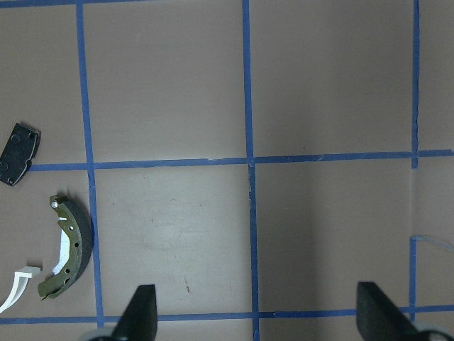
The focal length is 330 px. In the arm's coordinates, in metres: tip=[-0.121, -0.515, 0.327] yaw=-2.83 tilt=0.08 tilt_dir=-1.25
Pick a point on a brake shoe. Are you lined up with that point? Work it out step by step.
Brake shoe: at (69, 246)
Spot straight below the gripper: (239, 202)
Gap right in the picture ~ -0.255 m
Gap up in the picture ~ -0.059 m
Picture right, in the arm's axes = (cos(yaw), sin(yaw)) = (cos(-2.83), sin(-2.83)) = (-0.952, -0.307)
Picture up, in the arm's axes = (-sin(yaw), cos(yaw)) = (0.307, -0.952)
Move = gap right * picture right + gap up * picture up = -0.255 * (-0.952, -0.307) + (-0.059) * (0.307, -0.952) = (0.225, 0.134) m
Goal = tip + move = (-0.121, -0.515) + (0.225, 0.134) = (0.104, -0.381) m
Distance to move = sqrt(0.225**2 + 0.134**2) = 0.262 m
Lined up (within 0.02 m)? 0.262 >= 0.02, so no
